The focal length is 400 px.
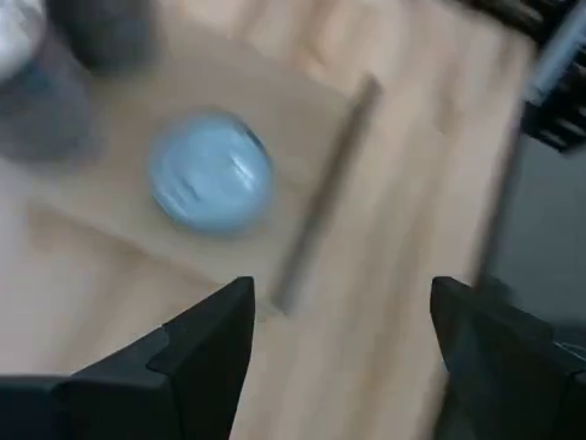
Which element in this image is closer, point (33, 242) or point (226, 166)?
point (226, 166)

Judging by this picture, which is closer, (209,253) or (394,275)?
(209,253)

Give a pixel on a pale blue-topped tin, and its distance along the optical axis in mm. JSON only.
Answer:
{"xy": [211, 171], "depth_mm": 274}

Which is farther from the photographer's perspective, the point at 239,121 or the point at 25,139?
the point at 239,121

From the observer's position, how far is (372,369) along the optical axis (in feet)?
1.43

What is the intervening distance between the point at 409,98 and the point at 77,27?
40.0cm

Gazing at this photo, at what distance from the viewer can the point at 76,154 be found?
0.29 meters

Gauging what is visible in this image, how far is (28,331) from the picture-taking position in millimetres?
398

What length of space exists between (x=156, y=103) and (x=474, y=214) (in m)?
0.40

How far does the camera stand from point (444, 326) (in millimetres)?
95

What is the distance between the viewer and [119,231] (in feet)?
0.93

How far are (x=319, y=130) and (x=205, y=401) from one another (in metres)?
0.28

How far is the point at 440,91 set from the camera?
53.7 cm

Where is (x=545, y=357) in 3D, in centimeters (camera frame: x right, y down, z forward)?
(4.0, 2.2, 6.1)

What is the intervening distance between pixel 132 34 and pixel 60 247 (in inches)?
9.73

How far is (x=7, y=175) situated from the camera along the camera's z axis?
0.28 m

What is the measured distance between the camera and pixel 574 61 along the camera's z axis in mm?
590

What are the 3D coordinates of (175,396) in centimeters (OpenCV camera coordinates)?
(-1.7, 2.6, 5.8)
